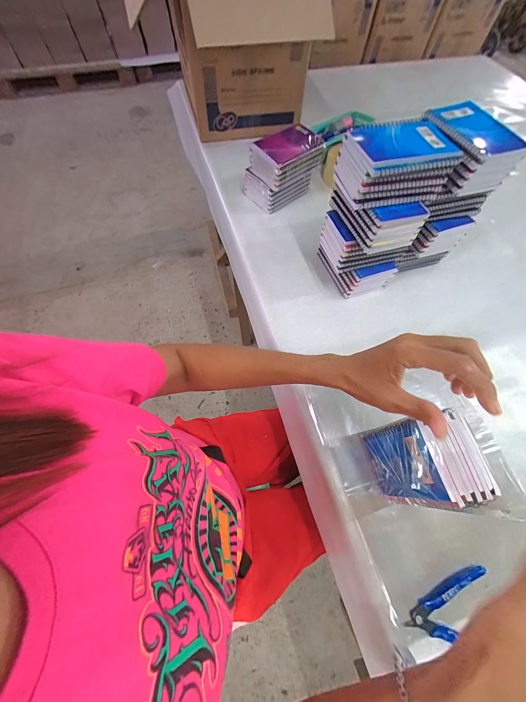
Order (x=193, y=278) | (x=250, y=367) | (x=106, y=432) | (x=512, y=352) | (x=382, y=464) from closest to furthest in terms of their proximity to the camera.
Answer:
1. (x=106, y=432)
2. (x=250, y=367)
3. (x=382, y=464)
4. (x=512, y=352)
5. (x=193, y=278)

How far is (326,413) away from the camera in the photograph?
428 millimetres

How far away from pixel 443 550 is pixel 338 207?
0.524 m

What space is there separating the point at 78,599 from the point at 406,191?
20.16 inches

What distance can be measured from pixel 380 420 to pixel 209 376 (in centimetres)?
26.1

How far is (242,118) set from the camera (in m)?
0.620

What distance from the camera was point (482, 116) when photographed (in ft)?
1.258

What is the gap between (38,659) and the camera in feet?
0.398

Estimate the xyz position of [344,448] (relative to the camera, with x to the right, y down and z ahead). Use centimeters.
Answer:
(12.6, 15.0, 40.8)

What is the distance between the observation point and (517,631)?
161mm

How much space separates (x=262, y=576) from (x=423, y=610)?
9.87 inches

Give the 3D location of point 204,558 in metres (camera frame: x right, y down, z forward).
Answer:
(-0.056, 0.199, 0.255)

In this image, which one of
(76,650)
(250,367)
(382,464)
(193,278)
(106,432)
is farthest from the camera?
(193,278)

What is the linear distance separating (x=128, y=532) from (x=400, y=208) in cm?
48.7

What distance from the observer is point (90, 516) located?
17.1 centimetres

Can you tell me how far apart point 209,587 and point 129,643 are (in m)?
0.091

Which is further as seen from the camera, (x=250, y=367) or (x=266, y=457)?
(x=266, y=457)

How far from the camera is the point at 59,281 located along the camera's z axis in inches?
53.25

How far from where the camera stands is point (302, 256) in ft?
1.794

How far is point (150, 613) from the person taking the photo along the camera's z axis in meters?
0.181

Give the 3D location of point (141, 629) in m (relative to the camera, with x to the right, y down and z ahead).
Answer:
(-0.078, 0.180, 0.171)

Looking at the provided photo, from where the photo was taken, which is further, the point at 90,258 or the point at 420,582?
the point at 90,258

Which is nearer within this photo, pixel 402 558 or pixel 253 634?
pixel 402 558
